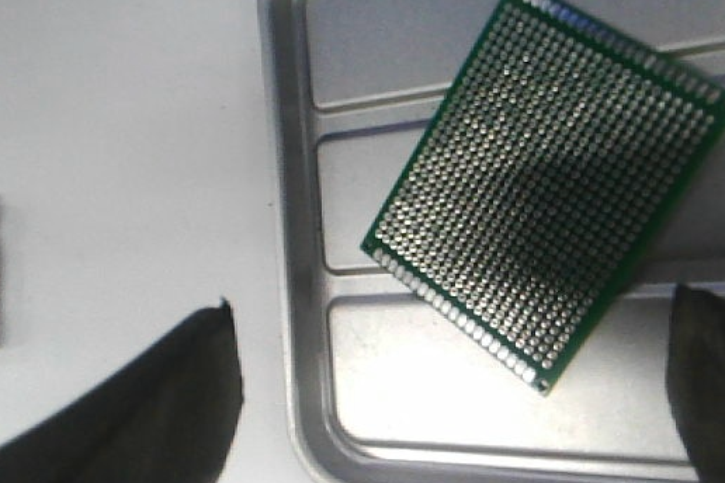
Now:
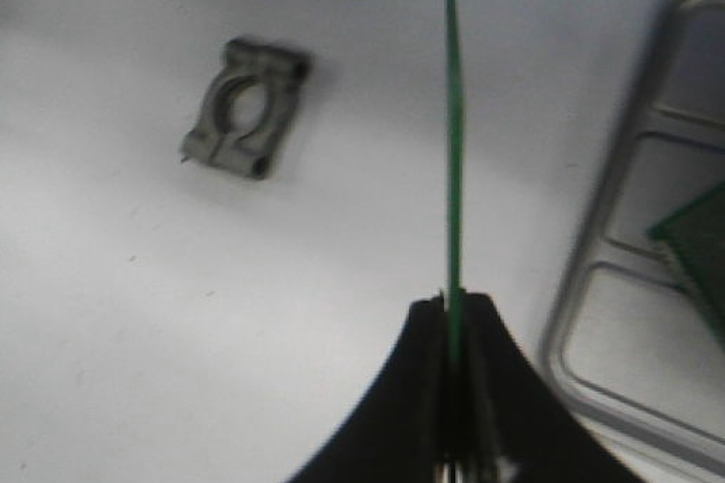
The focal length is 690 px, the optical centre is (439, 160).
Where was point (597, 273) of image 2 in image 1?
[335, 311]
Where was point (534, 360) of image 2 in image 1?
[318, 436]
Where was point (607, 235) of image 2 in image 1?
[329, 264]
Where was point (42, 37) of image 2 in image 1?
out of view
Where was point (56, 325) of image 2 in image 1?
out of view
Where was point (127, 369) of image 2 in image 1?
out of view
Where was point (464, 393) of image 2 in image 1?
on the gripper
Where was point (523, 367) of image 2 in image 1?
on the gripper
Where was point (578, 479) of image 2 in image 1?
on the gripper
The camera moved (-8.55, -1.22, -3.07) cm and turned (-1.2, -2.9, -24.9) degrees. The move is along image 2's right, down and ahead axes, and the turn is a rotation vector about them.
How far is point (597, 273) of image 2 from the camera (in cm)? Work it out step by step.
Same point in image 1: (335, 311)
Lens distortion: small
With the camera's turn undone = (335, 311) rotated by (1.2, 2.9, 24.9) degrees = (320, 246)
Shift in x = 320 - 597 = -277 px
Pixels from centre = 320 - 439 = -119 px
Depth = (focal length * move right - pixels from centre * move ahead) / shift = (690 * (-8.55) - (-119) * (-3.07)) / (-277) = (-5899.5 - 365.33) / (-277) = -6264.83 / (-277) = 22.6 cm
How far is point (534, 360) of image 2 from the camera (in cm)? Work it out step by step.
Same point in image 1: (318, 436)
Lens distortion: small
With the camera's turn undone = (318, 436) rotated by (1.2, 2.9, 24.9) degrees = (254, 349)
Shift in x = 254 - 534 = -280 px
Pixels from centre = 254 - 439 = -185 px
Depth = (focal length * move right - pixels from centre * move ahead) / shift = (690 * (-8.55) - (-185) * (-3.07)) / (-280) = (-5899.5 - 567.95) / (-280) = -6467.45 / (-280) = 23.1 cm
